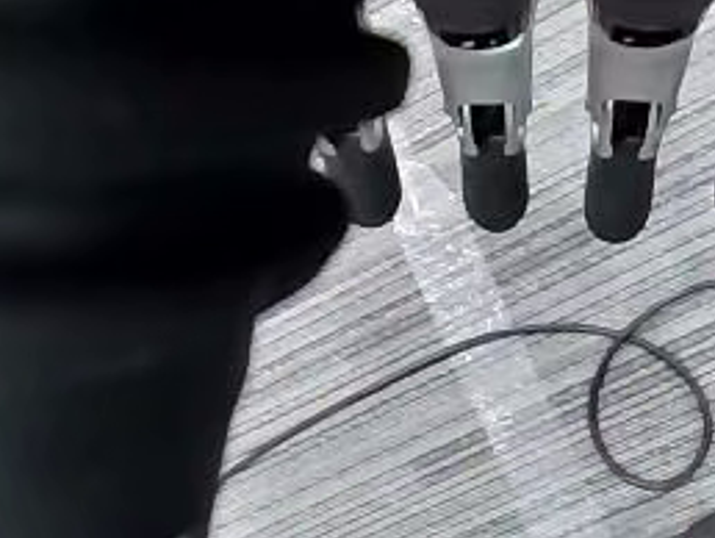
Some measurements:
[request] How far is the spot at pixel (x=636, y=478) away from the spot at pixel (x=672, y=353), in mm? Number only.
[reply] 92
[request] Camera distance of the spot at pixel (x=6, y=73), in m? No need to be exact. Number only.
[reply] 0.05
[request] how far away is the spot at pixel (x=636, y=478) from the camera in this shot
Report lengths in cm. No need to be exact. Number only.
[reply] 56
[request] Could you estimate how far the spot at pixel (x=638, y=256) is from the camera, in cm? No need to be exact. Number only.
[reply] 59
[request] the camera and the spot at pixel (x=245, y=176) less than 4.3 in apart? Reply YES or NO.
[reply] YES
